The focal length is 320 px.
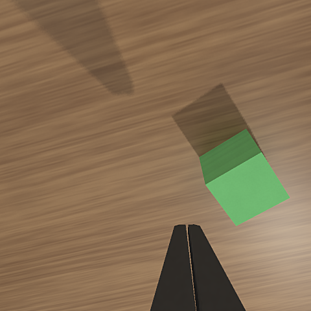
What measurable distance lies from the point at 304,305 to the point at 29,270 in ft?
0.61

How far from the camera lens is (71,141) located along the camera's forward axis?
0.17 metres

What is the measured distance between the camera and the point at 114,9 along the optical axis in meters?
0.14

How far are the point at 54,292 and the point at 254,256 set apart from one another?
0.13 metres

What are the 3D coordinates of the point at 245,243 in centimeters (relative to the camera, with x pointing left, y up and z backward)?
(-5.5, -5.4, -19.2)

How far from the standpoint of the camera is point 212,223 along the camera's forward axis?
0.19 meters

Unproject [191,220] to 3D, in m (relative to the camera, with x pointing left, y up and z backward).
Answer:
(-0.021, -0.038, -0.186)

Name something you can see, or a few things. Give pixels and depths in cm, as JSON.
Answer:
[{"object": "block", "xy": [242, 178], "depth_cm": 14.1}]

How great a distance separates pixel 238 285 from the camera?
20.8 cm

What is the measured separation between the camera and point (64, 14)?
0.459 feet

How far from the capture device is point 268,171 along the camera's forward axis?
0.456 feet

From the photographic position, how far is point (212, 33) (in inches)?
5.57

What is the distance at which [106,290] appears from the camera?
212mm

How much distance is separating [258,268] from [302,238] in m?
0.03
